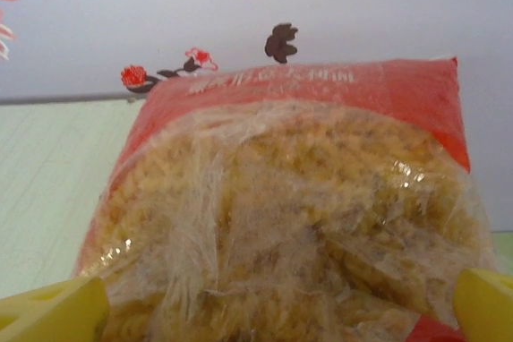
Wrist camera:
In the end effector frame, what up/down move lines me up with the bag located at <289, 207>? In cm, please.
up: 1.0 cm
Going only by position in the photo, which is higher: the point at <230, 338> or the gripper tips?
the gripper tips
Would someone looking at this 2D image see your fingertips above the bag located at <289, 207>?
no
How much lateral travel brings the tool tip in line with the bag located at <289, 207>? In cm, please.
right: 0.3 cm
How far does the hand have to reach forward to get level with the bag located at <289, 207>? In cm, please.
about 2.5 cm
